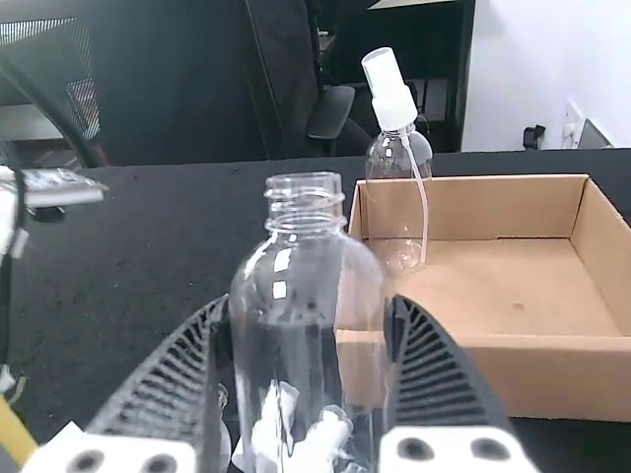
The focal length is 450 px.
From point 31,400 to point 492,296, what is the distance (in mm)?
302

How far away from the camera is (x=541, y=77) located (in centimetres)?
152.0

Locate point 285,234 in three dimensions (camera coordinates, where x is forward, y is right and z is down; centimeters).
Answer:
(11.9, -0.7, 0.1)

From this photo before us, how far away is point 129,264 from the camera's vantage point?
388 mm

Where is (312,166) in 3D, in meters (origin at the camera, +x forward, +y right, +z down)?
(0.485, 0.002, -0.071)

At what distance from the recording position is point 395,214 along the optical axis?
1.013 feet

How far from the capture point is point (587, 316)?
0.268m

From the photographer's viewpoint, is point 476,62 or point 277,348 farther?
point 476,62

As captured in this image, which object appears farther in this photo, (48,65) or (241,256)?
(48,65)

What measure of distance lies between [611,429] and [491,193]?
163mm

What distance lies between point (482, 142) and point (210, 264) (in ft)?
5.225

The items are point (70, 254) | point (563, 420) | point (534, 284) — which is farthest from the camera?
point (70, 254)

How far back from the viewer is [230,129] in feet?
2.600

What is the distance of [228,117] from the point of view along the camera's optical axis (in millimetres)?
778

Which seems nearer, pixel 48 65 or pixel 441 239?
pixel 441 239

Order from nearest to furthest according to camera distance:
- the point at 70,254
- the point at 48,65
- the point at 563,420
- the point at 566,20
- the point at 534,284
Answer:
the point at 563,420
the point at 534,284
the point at 70,254
the point at 48,65
the point at 566,20

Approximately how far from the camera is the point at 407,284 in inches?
12.38

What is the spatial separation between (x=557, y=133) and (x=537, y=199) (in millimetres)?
1310

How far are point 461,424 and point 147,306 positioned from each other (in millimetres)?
298

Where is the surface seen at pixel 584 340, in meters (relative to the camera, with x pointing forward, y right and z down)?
(0.195, 0.119, 0.047)

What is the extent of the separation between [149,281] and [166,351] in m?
0.277

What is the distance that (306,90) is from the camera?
955mm

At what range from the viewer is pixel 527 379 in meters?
0.212
